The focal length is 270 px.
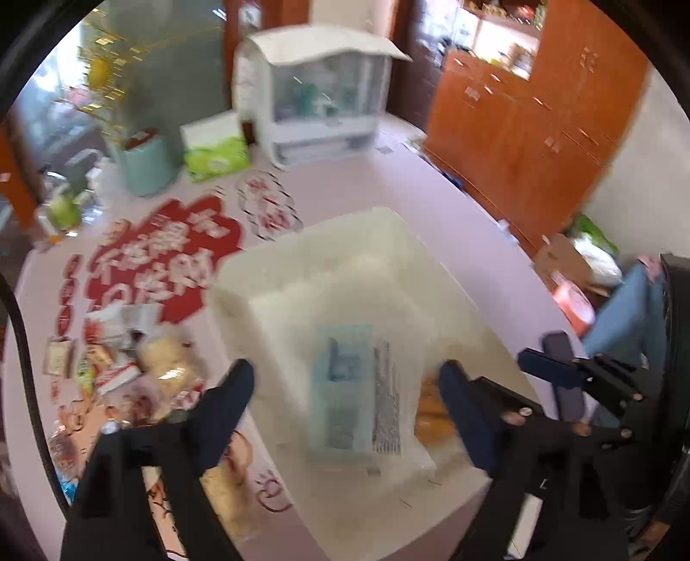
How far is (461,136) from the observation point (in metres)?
1.593

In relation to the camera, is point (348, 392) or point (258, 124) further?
point (258, 124)

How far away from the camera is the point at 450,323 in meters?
0.296

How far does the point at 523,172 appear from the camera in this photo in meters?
1.301

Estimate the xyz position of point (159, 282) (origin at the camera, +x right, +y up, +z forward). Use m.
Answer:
(-0.278, 0.016, 0.332)

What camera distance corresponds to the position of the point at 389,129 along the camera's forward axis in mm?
2348

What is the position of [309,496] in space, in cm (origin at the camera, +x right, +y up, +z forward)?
(-3.4, -20.2, 20.5)

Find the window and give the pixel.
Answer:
(65, 99)

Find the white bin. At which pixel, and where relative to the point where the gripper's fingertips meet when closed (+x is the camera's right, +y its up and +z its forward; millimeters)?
(345, 276), offset (3, 56, 230)

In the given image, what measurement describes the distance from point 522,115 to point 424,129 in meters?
1.480

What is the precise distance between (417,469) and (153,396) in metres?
0.320

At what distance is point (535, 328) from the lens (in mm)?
351

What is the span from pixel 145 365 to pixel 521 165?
1967 millimetres

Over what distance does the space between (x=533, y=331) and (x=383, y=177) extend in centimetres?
41.4

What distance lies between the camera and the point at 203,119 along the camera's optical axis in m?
0.470

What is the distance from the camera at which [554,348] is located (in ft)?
1.059

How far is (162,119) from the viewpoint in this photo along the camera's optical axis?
1.337 feet

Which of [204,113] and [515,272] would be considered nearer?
[515,272]

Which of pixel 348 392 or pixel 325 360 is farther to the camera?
pixel 325 360
